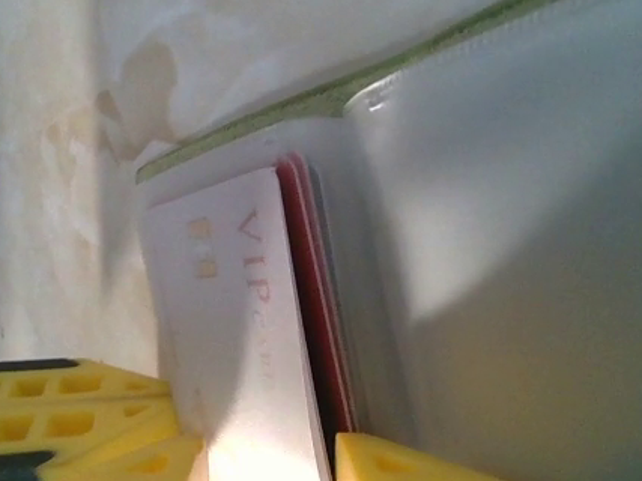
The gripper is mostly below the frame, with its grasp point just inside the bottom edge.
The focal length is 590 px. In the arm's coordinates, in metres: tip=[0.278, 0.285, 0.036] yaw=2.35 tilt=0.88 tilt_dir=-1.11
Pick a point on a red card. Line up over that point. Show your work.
Red card: pixel (314, 280)
Where the gripper would land: (300, 448)
Gap right in the picture ~ 0.000 m
Gap up in the picture ~ 0.028 m
Picture right, in the arm's axes = (cos(yaw), sin(yaw)) = (cos(2.35), sin(2.35)) = (-0.703, 0.711)
Picture up, in the arm's axes = (-sin(yaw), cos(yaw)) = (-0.711, -0.703)
Move = gap right * picture right + gap up * picture up = 0.000 * (-0.703, 0.711) + 0.028 * (-0.711, -0.703) = (-0.020, -0.020) m
New position = tip + move = (0.278, 0.285) + (-0.020, -0.020) = (0.258, 0.265) m
Distance to move = sqrt((-0.020)**2 + (-0.020)**2) = 0.028 m
Lined up before moving (within 0.02 m)? 0.028 >= 0.02, so no
